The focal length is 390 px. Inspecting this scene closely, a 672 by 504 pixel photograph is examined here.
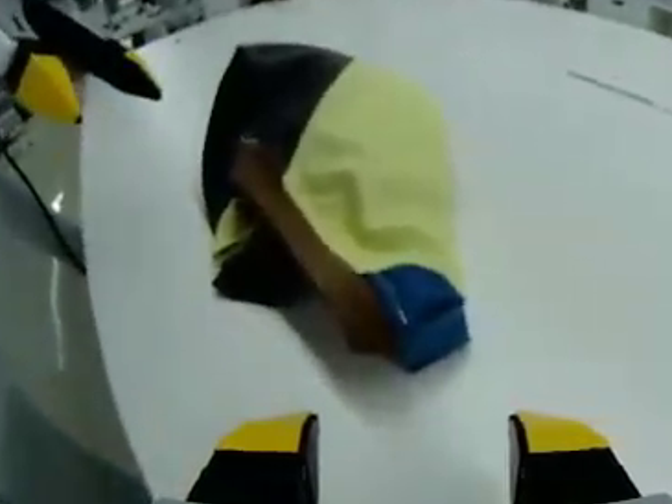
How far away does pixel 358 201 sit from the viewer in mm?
204

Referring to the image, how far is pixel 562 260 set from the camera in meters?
0.19

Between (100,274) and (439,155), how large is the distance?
0.27 meters

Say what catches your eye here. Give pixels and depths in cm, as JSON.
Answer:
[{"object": "garment", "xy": [354, 171], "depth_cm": 20.6}, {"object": "blue cuff", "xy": [422, 313], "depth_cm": 15.1}]

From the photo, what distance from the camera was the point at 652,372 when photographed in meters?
0.13

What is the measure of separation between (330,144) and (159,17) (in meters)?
6.05

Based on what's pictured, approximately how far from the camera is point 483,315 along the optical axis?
7.09 inches

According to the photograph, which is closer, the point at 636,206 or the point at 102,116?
the point at 636,206

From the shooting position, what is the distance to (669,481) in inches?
3.68

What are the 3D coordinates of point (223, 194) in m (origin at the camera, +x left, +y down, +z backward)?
(0.082, -0.041, -0.273)

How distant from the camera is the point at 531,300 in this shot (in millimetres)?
179

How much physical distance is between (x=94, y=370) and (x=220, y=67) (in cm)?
63.0

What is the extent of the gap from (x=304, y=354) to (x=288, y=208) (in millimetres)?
74

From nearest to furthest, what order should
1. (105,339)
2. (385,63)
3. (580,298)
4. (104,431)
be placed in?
(580,298) → (104,431) → (105,339) → (385,63)

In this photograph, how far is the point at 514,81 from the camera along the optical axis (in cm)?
39.7

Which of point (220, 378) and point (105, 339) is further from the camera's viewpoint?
point (105, 339)

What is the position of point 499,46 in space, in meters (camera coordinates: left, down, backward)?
(-0.244, -0.327, -0.514)

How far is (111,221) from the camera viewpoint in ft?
1.06
